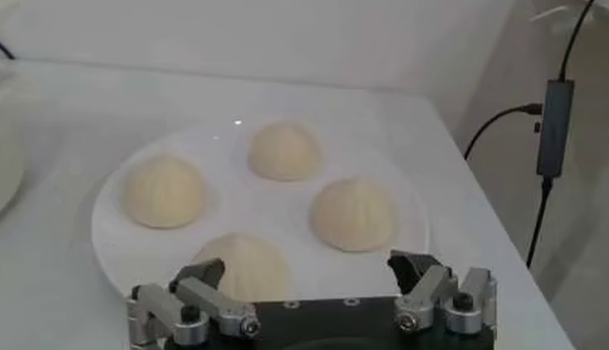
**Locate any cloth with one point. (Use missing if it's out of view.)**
missing

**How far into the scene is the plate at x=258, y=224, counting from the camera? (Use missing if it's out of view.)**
40.6 centimeters.

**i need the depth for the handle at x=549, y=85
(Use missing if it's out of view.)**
missing

